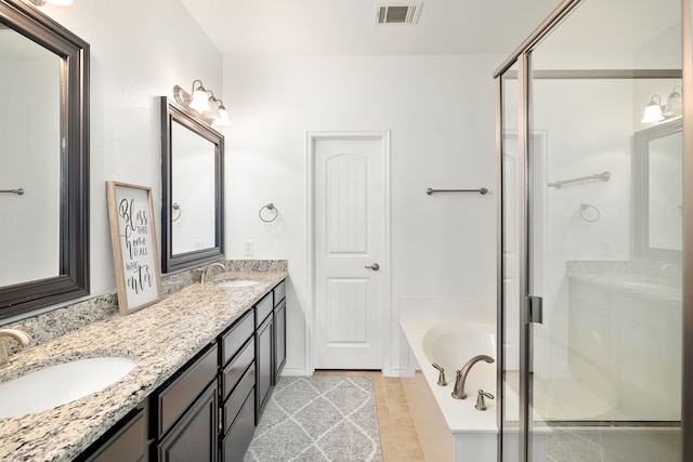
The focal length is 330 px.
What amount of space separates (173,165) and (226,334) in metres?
1.19

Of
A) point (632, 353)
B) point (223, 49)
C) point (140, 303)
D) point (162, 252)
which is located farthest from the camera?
point (223, 49)

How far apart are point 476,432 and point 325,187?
2057mm

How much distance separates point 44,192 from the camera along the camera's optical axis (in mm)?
1175

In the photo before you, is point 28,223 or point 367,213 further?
point 367,213

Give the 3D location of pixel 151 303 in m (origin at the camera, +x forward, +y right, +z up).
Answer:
(1.67, -0.99, -0.37)

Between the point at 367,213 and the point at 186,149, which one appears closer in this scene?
the point at 186,149

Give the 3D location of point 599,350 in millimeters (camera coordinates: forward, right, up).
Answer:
(1076, 825, -389)

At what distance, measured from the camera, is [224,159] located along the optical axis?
110 inches

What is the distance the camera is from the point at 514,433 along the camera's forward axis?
1.35 metres

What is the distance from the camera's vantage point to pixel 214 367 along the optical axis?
135 cm

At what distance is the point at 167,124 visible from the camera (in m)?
1.93

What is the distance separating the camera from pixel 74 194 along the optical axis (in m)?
1.28

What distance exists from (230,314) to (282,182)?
153 cm

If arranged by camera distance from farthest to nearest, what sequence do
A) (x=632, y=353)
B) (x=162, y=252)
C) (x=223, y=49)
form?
(x=223, y=49) → (x=162, y=252) → (x=632, y=353)

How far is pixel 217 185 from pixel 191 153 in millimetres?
419

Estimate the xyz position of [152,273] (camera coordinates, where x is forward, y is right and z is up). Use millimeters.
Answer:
(1732, -1022, -222)

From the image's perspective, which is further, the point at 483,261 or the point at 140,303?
the point at 483,261

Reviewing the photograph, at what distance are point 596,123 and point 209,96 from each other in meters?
2.31

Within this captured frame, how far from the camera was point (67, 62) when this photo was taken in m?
1.26

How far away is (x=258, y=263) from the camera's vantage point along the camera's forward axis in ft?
9.19

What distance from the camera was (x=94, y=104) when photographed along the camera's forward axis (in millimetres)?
1413

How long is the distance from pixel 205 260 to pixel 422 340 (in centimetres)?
169
